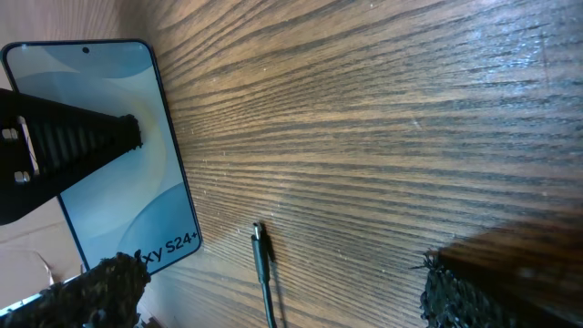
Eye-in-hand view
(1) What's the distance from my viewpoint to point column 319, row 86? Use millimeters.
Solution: It's about 110 millimeters away.
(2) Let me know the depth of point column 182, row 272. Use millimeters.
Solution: Somewhere near 303 millimeters.
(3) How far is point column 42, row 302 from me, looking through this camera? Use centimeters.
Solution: Point column 42, row 302 sits about 6 centimeters away.
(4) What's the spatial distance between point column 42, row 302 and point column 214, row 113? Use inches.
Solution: The distance is about 5 inches.
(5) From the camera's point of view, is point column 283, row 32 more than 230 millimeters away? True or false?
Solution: false
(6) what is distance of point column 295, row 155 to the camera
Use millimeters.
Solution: Roughly 131 millimeters from the viewpoint.
